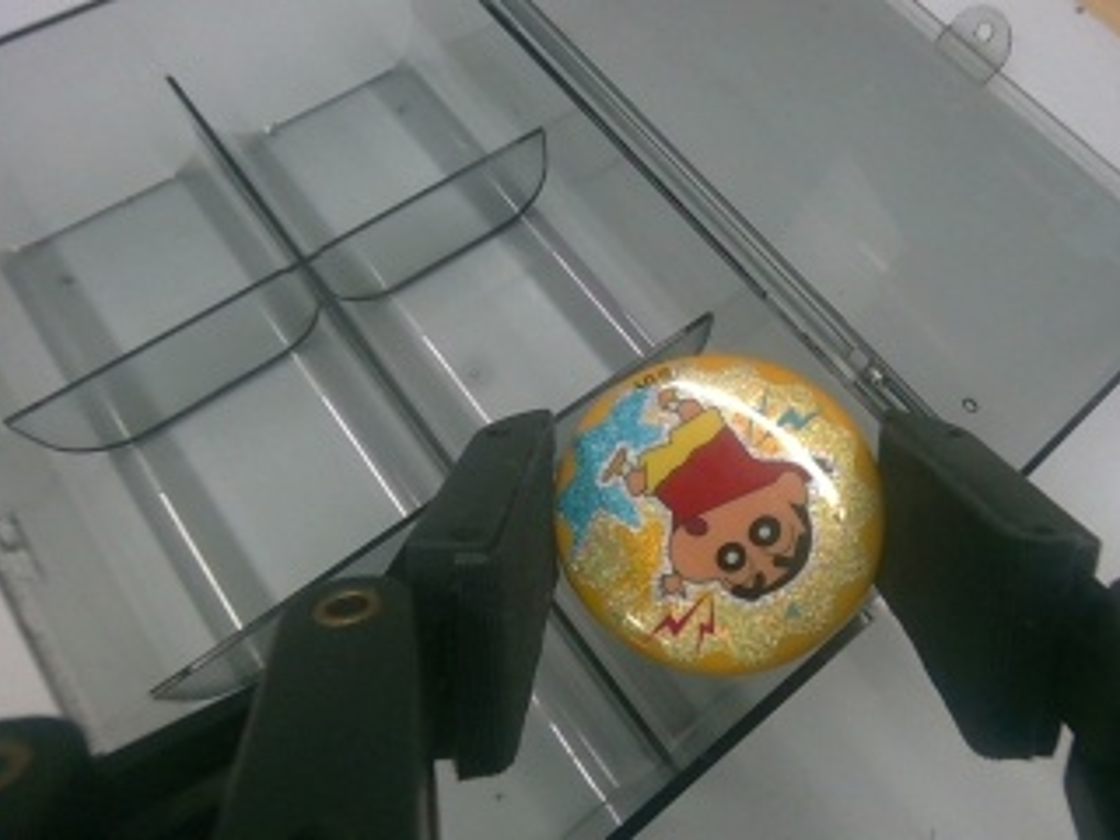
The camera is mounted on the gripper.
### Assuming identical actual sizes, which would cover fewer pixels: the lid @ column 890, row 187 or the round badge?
The lid.

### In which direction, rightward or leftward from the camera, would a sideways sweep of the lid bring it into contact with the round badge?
Leftward.

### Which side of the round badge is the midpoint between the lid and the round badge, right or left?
Right.

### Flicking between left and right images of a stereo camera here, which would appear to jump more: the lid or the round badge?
The round badge.

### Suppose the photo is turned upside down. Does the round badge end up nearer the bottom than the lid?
No.

